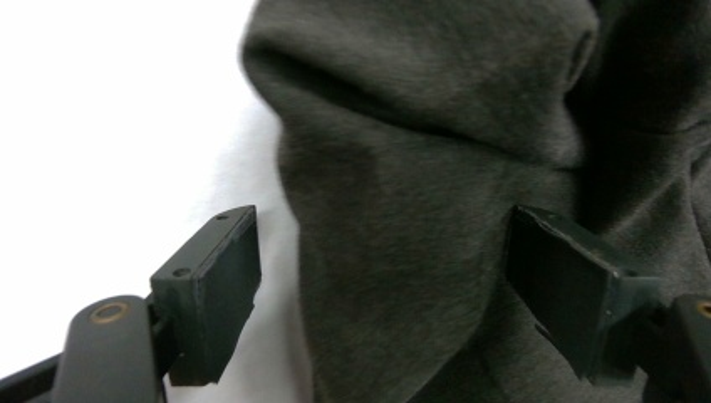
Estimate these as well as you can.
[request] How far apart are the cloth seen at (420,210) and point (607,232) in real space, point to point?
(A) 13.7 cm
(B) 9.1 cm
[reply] (B)
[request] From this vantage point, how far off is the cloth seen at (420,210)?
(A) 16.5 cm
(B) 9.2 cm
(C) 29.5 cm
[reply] (B)
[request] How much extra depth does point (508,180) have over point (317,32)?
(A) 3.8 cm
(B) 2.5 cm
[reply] (B)
